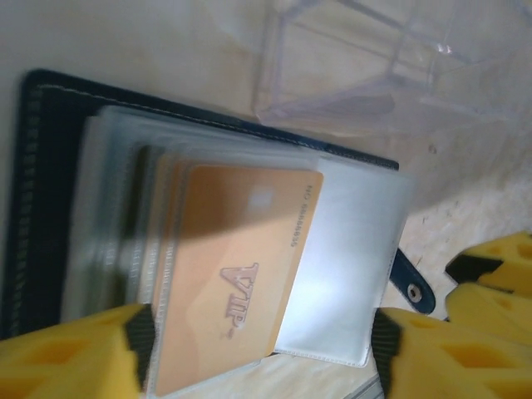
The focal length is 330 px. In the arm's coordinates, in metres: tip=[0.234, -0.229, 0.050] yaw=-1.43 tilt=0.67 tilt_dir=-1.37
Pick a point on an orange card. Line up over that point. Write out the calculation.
Orange card: pixel (233, 283)
Spot straight below the gripper: (219, 280)
Error right in the image: about 0.005 m
Error up in the image: about -0.004 m
Image right, in the arm's axes = (cos(yaw), sin(yaw)) = (cos(-1.43), sin(-1.43)) = (0.140, -0.990)
Image up, in the arm's axes = (-sin(yaw), cos(yaw)) = (0.990, 0.140)
Move = error right * image right + error up * image up = 0.005 * (0.140, -0.990) + (-0.004) * (0.990, 0.140) = (-0.003, -0.006) m
Target = tip + move = (0.234, -0.229) + (-0.003, -0.006) = (0.231, -0.235) m
Distance to move = sqrt((-0.003)^2 + (-0.006)^2) = 0.007 m
Lined up already (within 0.02 m)? 0.007 < 0.02, so yes
